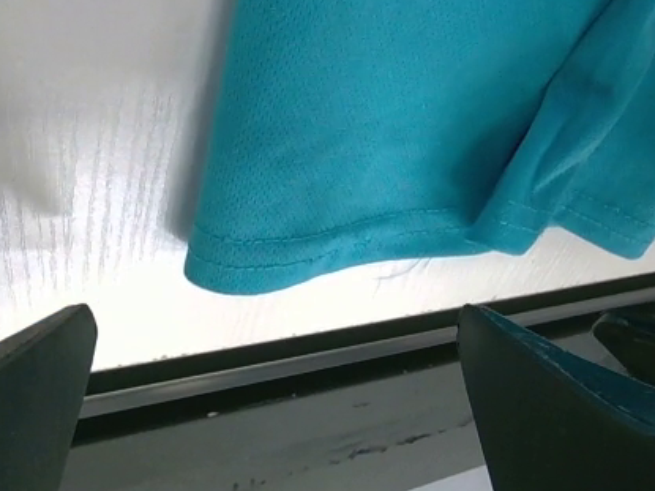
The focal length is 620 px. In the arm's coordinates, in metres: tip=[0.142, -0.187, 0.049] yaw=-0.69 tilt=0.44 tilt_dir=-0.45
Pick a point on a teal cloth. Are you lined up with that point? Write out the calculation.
Teal cloth: at (488, 49)
Going straight down, the gripper lands at: (223, 251)
Error right in the picture ~ 0.078 m
Error up in the picture ~ 0.040 m
Picture right, in the arm's axes = (cos(yaw), sin(yaw)) = (cos(-0.69), sin(-0.69)) = (0.771, -0.637)
Picture up, in the arm's axes = (-sin(yaw), cos(yaw)) = (0.637, 0.771)
Move = error right * picture right + error up * picture up = 0.078 * (0.771, -0.637) + 0.040 * (0.637, 0.771) = (0.086, -0.019) m
Target = tip + move = (0.142, -0.187) + (0.086, -0.019) = (0.228, -0.206) m
Length of the move = sqrt(0.086**2 + (-0.019)**2) = 0.088 m
Lined up (within 0.02 m)? 0.088 >= 0.02, so no
